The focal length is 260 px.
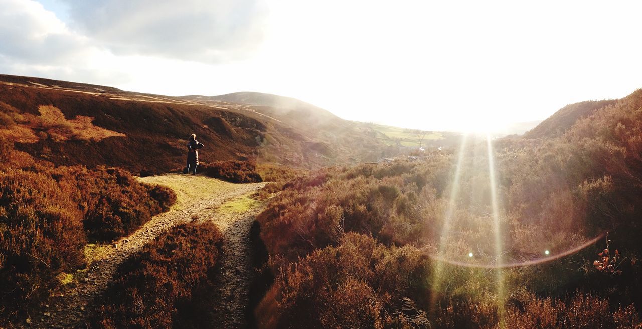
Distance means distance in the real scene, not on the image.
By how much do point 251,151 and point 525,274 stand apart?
3867 centimetres

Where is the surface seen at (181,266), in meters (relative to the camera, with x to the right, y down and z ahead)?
(-3.66, 2.69, 6.74)

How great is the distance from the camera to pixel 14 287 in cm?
502

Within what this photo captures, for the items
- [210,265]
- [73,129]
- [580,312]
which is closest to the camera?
[580,312]

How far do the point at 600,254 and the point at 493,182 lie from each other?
5.59m

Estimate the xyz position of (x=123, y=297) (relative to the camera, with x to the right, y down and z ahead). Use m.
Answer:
(-4.23, 2.85, 5.50)

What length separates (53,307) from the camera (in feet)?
17.0

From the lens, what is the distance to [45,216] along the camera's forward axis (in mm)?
6555

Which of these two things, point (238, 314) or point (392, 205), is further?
point (392, 205)

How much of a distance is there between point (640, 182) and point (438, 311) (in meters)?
5.70

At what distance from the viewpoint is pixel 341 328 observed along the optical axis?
396 cm

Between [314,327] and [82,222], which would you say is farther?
[82,222]

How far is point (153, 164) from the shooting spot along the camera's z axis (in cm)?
2578

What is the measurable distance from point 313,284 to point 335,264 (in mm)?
658

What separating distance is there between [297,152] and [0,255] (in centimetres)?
4327

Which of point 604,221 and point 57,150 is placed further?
point 57,150

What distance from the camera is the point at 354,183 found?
1239 cm

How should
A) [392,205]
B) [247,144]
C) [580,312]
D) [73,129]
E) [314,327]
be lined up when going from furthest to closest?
1. [247,144]
2. [73,129]
3. [392,205]
4. [314,327]
5. [580,312]

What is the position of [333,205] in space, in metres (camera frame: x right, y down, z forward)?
(0.42, 1.36, 8.47)

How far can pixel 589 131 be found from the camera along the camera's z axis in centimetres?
997

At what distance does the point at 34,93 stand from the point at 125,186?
99.9ft

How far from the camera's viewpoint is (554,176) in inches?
296

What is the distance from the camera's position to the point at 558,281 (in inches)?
166
